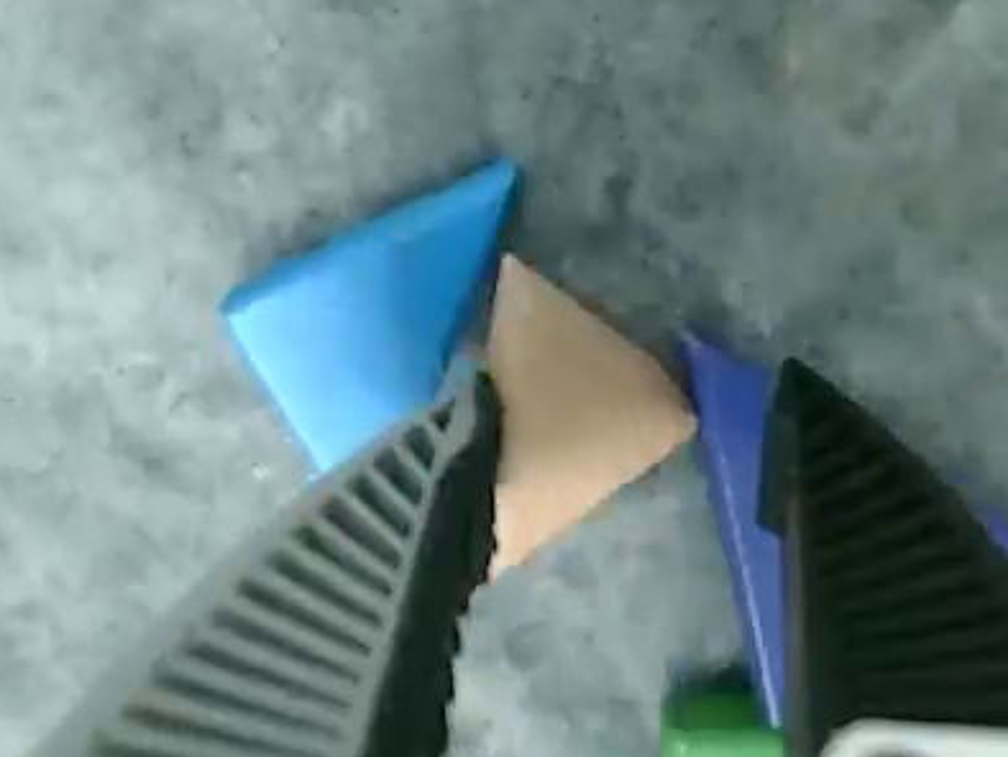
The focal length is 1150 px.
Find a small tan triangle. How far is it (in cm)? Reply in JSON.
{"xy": [594, 413], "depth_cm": 11.6}
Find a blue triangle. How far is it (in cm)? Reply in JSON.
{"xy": [349, 328], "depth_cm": 11.8}
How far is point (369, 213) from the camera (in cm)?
12.3
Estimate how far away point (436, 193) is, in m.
0.119
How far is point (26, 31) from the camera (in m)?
0.117
